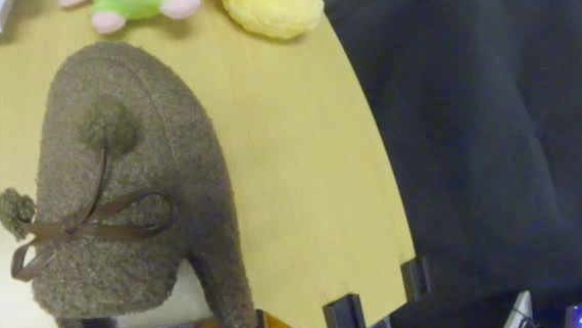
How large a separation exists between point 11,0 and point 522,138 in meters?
1.102

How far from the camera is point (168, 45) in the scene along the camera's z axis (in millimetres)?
412

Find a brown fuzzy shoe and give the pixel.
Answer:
(134, 189)

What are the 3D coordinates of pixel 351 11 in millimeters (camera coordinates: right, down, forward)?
(214, -584, 1002)

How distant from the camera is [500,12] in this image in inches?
27.59

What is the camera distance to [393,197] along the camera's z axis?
532 millimetres

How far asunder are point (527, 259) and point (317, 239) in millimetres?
811

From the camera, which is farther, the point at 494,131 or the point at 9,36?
the point at 494,131

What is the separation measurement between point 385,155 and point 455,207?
55.2cm

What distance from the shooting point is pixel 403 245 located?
50.8 centimetres

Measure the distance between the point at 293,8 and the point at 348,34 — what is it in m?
0.705

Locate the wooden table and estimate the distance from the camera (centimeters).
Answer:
(306, 148), 46.6 centimeters

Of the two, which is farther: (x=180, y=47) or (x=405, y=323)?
(x=405, y=323)

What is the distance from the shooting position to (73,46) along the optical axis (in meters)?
0.332

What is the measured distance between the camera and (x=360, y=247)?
1.491 ft

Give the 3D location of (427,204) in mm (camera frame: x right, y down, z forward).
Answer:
(445, 142, 1017)

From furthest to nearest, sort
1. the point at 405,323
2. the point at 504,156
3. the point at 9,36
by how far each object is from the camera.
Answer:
the point at 405,323 → the point at 504,156 → the point at 9,36

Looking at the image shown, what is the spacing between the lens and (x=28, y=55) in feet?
0.962

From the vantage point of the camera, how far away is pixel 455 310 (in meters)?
0.992
